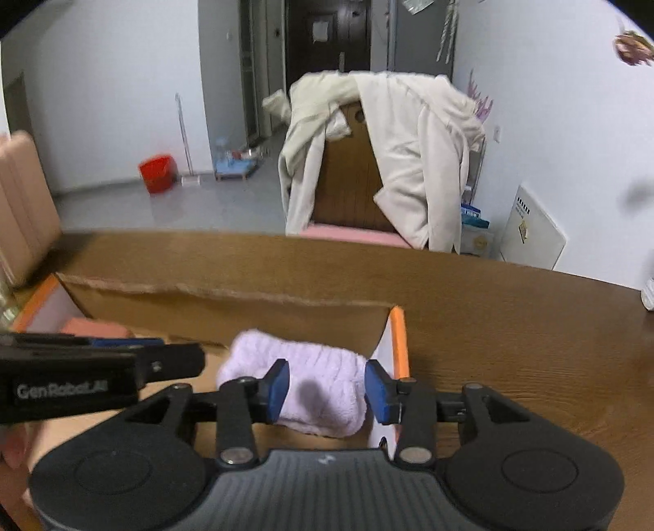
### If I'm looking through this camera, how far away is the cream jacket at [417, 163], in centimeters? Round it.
I'd say 70 centimeters.

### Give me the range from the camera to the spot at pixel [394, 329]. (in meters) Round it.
Somewhere near 0.18 meters.

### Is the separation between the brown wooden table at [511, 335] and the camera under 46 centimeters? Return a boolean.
True

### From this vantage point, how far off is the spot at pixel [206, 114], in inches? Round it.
I'd say 79 inches.

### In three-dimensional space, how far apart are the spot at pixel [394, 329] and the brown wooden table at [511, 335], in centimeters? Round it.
About 16 centimeters.

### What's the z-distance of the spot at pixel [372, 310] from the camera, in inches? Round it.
Roughly 8 inches from the viewpoint.

